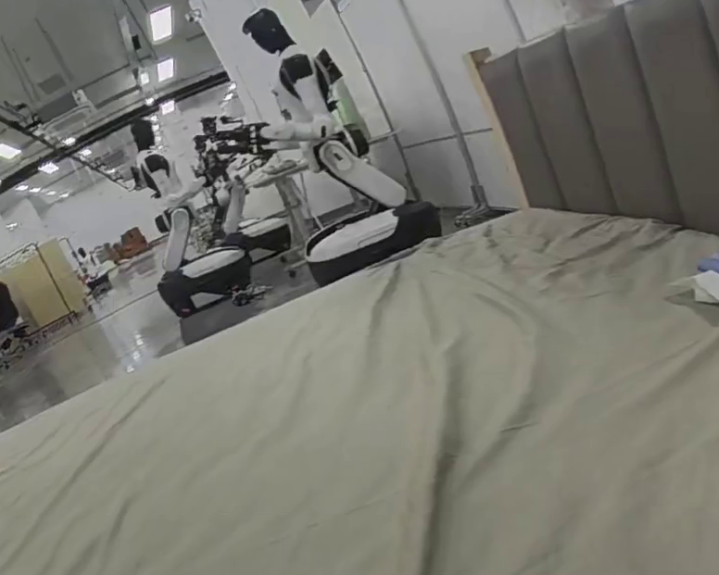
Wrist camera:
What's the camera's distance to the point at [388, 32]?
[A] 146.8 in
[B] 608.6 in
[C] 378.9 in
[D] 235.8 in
[A]
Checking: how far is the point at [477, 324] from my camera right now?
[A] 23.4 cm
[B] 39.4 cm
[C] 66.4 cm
[C]
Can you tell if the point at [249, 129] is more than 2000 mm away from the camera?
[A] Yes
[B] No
[A]
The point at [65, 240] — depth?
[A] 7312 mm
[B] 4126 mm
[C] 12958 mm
[A]
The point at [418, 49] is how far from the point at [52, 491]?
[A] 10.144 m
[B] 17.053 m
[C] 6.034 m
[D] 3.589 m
[D]
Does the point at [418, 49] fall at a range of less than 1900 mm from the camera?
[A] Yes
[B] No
[B]
